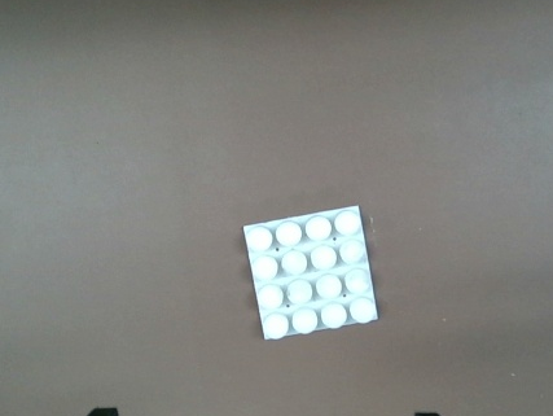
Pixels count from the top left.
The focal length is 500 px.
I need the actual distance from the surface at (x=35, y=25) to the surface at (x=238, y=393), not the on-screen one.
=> 45.9 cm
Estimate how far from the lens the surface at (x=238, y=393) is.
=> 55.4 cm
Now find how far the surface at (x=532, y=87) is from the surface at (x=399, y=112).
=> 14.8 cm
